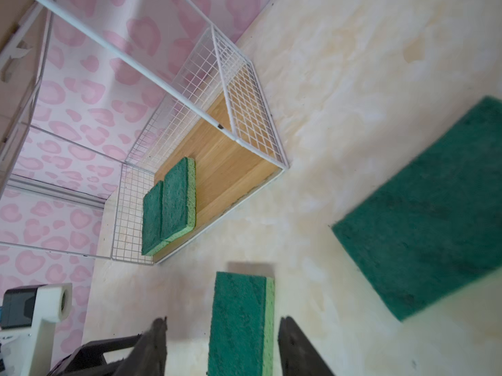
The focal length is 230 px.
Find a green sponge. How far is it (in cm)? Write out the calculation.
Pixel: (178, 202)
Edge pixels: (177, 237), (180, 160)
Size in the image = √((180 - 177)² + (237 - 160)²) = 77 px
Actual size ≈ 12.1 cm
Depth = focal length × actual size / size in the image = 230 × 12.1 / 77 = 36.1 cm
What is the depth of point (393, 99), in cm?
18.9
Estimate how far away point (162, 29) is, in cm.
41.8
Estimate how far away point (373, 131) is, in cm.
19.4
